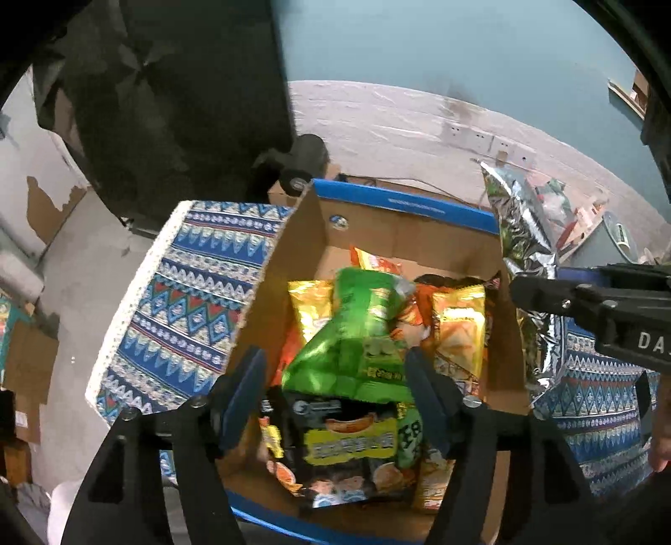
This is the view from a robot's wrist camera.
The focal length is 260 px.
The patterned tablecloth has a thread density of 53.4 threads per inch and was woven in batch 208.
distance from camera to the point at (183, 288)? Tell me briefly.
Answer:
Estimated at 33.8 centimetres.
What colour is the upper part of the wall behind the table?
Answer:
Light blue
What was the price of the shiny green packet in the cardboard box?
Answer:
Can't tell from the photo
Need depth of the point at (244, 401) from the camera. Answer in a sentence.
Answer:
That's 8.6 centimetres.
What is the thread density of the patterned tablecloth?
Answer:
53.4 threads per inch
Of the two, the cardboard box seen at (420, 226) and the point at (466, 181), which one is farther back? Answer in a sentence.
Answer:
That's the point at (466, 181).
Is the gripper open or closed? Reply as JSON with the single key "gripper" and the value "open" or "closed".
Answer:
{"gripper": "open"}
